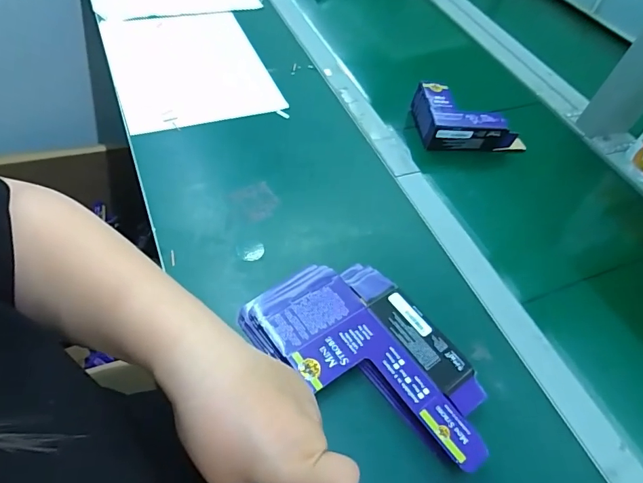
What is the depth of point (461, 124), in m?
0.597
